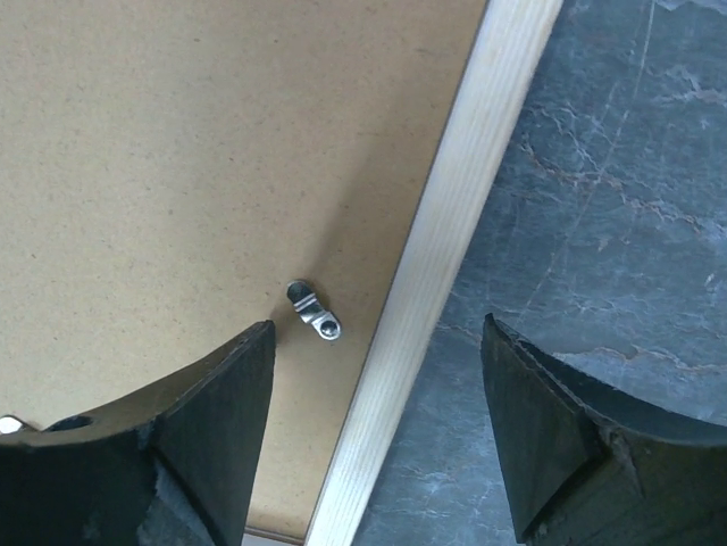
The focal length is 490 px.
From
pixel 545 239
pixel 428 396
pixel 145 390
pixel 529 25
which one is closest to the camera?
pixel 145 390

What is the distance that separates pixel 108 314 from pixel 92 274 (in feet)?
0.046

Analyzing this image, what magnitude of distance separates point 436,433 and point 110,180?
0.138 metres

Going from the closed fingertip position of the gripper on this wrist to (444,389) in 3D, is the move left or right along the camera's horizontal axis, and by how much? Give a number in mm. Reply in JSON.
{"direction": "right", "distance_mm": 25}

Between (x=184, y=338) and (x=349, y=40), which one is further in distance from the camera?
(x=184, y=338)

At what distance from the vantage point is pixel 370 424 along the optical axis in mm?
172

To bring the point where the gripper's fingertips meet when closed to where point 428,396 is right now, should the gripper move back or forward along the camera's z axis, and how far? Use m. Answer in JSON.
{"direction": "forward", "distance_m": 0.025}

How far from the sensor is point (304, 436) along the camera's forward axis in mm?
177

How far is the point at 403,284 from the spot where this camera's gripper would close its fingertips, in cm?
1.7

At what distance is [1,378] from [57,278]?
45mm

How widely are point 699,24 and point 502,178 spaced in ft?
0.218

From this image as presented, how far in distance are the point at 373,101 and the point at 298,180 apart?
0.032 m

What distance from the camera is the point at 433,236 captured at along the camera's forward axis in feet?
0.493

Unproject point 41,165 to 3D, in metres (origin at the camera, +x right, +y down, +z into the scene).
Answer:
(-0.096, -0.032, 0.149)

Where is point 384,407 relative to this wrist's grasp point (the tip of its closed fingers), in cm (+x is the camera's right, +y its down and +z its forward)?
(0.3, 2.9, 2.0)

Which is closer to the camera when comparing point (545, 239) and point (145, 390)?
point (145, 390)

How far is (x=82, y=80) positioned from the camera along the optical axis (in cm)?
14.2

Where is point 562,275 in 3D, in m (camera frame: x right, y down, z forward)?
(0.065, 0.001, 0.157)

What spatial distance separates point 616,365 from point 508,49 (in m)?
0.112

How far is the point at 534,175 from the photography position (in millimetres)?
147

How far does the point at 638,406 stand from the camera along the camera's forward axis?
8.0cm

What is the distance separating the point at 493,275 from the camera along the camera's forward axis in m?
0.158

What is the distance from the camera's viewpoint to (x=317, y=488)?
185 mm

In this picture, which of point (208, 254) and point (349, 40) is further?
point (208, 254)

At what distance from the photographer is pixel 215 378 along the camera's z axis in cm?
9.7

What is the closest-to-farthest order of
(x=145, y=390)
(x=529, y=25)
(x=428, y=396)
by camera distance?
(x=145, y=390) → (x=529, y=25) → (x=428, y=396)

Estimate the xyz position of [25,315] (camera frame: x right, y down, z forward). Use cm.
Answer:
(-11.1, 1.4, 16.4)
